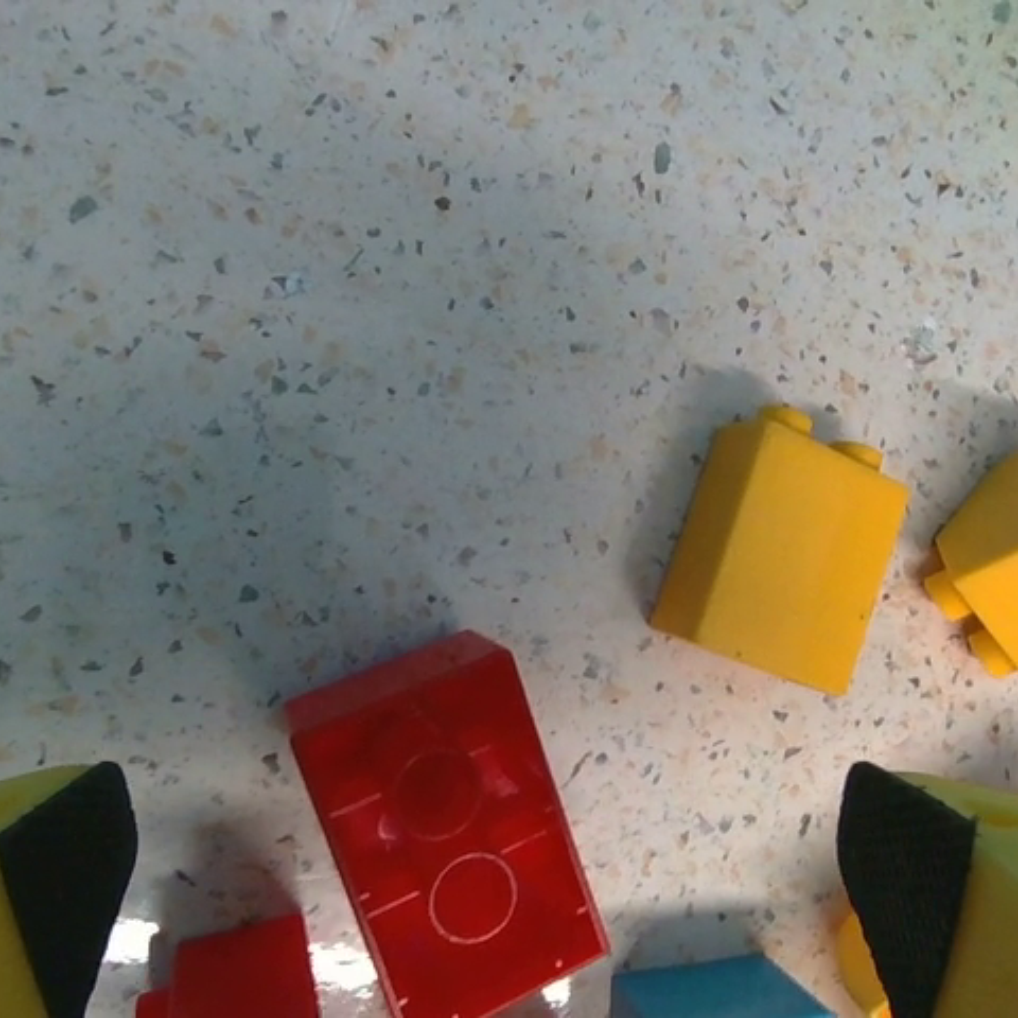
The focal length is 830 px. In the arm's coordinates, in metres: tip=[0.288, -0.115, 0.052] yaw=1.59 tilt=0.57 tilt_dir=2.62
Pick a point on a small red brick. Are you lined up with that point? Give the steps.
Small red brick: pixel (232, 976)
Going straight down, the gripper lands at: (442, 762)
Gap right in the image ≈ -0.027 m
Gap up in the image ≈ -0.032 m
Image right, in the arm's axes = (cos(yaw), sin(yaw)) = (cos(1.59), sin(1.59)) = (-0.019, 1.000)
Image up, in the arm's axes = (-sin(yaw), cos(yaw)) = (-1.000, -0.019)
Move = gap right · image right + gap up · image up = -0.027 · (-0.019, 1.000) + (-0.032) · (-1.000, -0.019) = (0.033, -0.026) m
Target = tip + move = (0.288, -0.115) + (0.033, -0.026) = (0.321, -0.141) m
Distance to move = √(0.033² + (-0.026)²) = 0.042 m
Lined up (within 0.02 m)? 0.042 ≥ 0.02, so no
